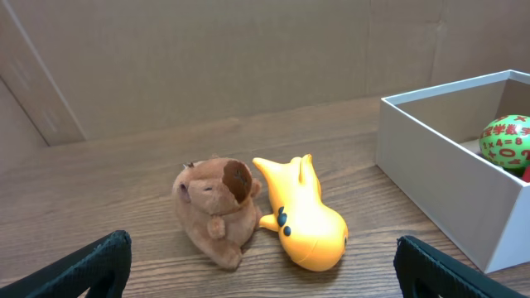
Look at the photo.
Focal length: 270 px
(1) Scanning the photo from left to right, which object comes up first: the brown plush animal at column 216, row 187 or the yellow toy at column 308, row 223?
(1) the brown plush animal (2) the yellow toy
Solution: (1)
(2) For the yellow toy at column 308, row 223 to have a smaller x coordinate than the brown plush animal at column 216, row 187, which way must the x-axis increase across the image: left or right?
(1) left (2) right
Solution: (1)
(3) If the image is split into two equal columns numbered 0 and 1 from the right, which holds the green numbered ball at column 505, row 136, column 1 or column 0?
(1) column 0 (2) column 1
Solution: (1)
(4) Would a small move of the gripper to the camera's right take it farther from the green numbered ball at column 505, row 136?
(1) no (2) yes
Solution: (1)
